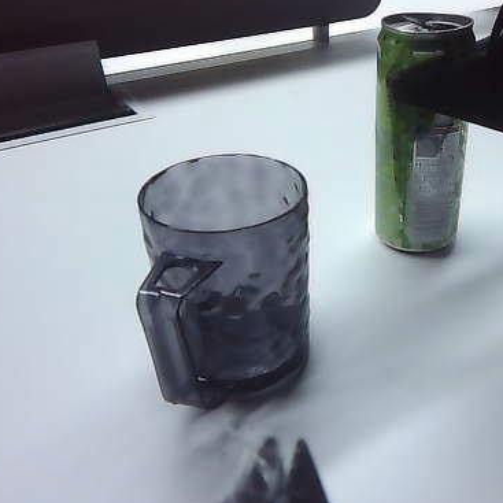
[request] Along the approach direction, how far is the can past the fingertips in inches? Just the number.
[reply] 10.7
[request] Left/right offset of the cup with respect to the end effector in inches?
[reply] 1.7 to the left
[request] Relative to the hand, does the can fall on the left or right?
[reply] right
[request] how far is the cup in front of gripper along the direction its pointing
I need it in inches. Just the number.
[reply] 5.8
